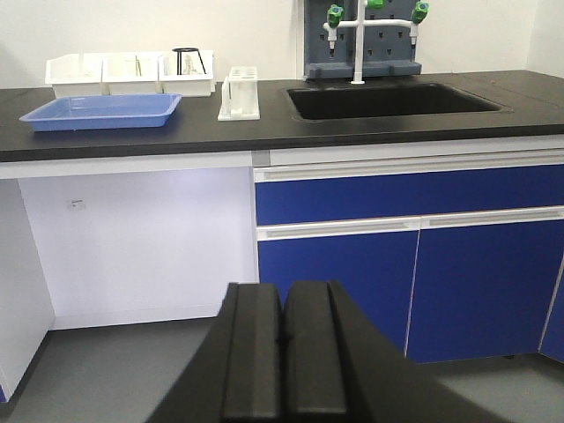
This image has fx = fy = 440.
[request] How far away does the point at (x=549, y=253) sit from the point where this was shot? I need it in cm. Digits only.
[reply] 109.7
[request] distance from camera to the point at (x=216, y=307)? I need it in cm. Digits only.
[reply] 151.0
[request] What distance separates the point at (x=426, y=146) from the camera? I need it in cm. Digits only.
[reply] 94.8
[request] Which is the more faraway one, the point at (x=514, y=200) or the point at (x=298, y=18)?
[reply] point at (x=298, y=18)
[request] What's the z-distance of the point at (x=351, y=24) from the camera? I need it in cm. Digits only.
[reply] 137.2
[request] At what distance from the camera does the point at (x=557, y=334) appear? I need it in cm. Digits only.
[reply] 118.7
